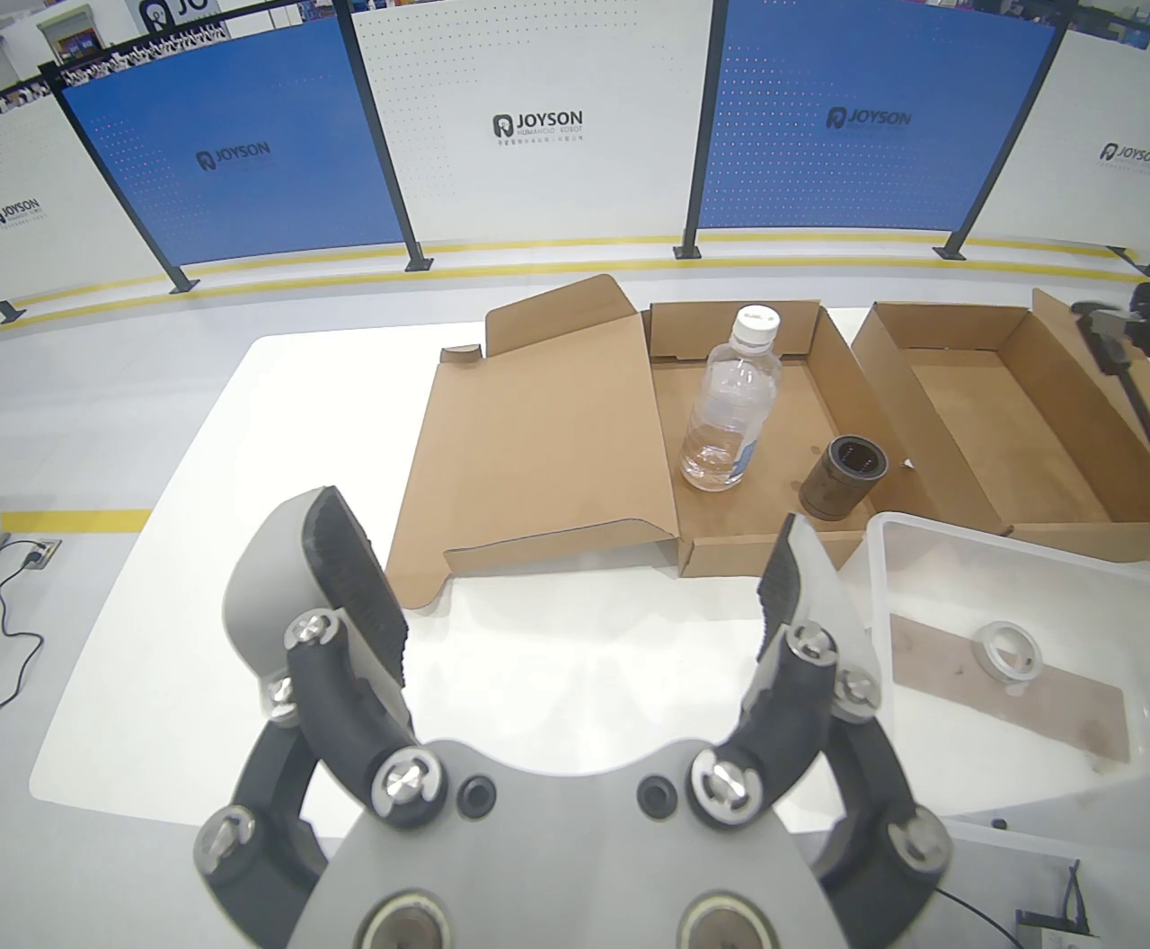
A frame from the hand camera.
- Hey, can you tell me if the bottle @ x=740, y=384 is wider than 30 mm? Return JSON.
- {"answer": true}
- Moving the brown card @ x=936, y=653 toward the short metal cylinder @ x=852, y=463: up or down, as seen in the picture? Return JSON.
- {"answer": "up"}
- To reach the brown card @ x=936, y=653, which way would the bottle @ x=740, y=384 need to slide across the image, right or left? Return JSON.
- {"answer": "right"}
